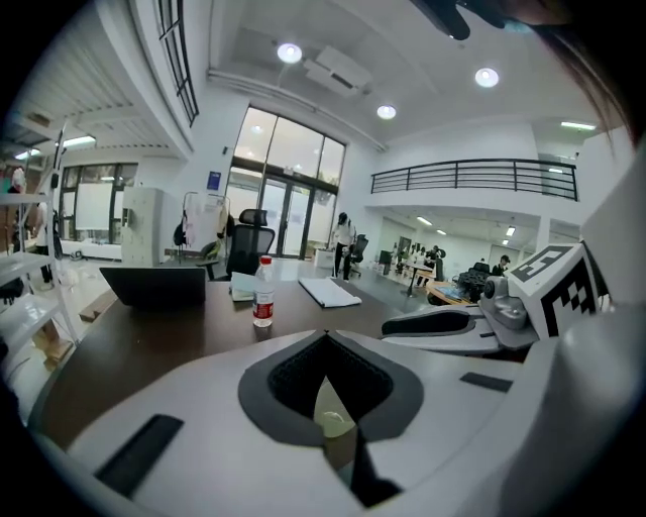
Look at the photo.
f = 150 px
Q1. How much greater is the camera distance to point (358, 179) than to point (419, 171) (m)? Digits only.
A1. 1.13

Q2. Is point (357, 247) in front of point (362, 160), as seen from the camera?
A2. Yep

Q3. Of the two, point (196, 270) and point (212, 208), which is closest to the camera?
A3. point (196, 270)

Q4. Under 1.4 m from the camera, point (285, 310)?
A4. Yep

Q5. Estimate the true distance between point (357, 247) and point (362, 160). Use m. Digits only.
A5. 3.36

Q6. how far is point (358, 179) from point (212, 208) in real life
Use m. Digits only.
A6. 4.57

